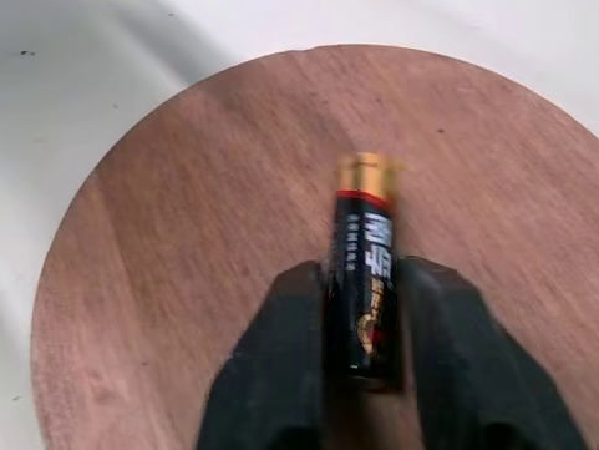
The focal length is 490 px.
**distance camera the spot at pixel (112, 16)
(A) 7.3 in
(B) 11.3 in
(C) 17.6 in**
A

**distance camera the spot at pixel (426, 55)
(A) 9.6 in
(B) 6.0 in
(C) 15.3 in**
B

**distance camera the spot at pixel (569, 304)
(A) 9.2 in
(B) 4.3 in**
B

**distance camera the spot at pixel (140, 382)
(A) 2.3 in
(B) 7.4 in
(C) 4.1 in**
C

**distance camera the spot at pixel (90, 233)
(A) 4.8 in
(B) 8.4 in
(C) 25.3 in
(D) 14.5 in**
A

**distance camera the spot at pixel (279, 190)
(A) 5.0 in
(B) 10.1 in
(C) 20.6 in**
A

